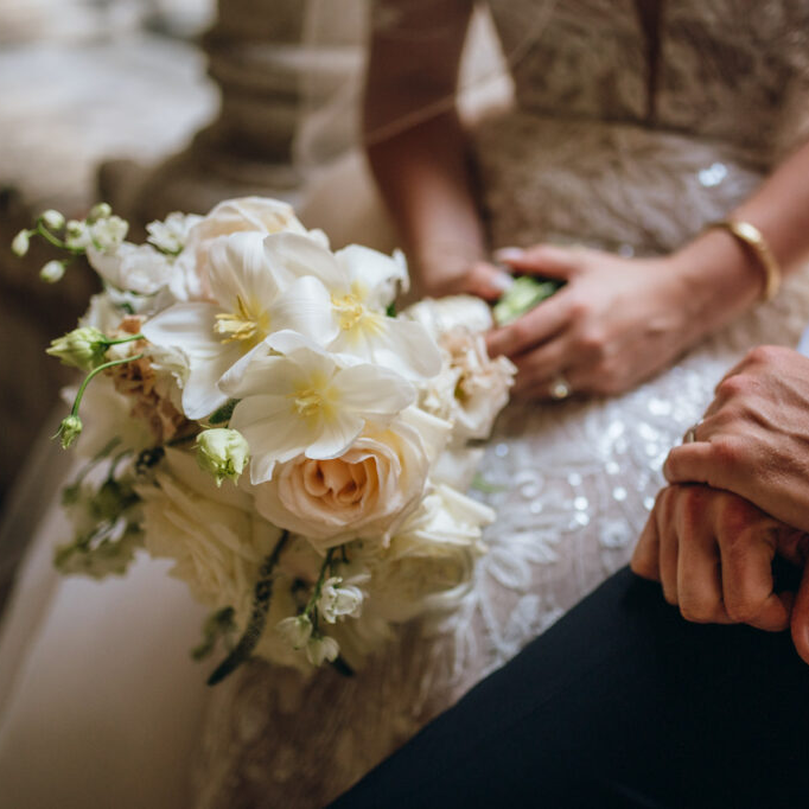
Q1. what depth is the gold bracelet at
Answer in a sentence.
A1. The gold bracelet has a depth from the camera of 631 millimetres.

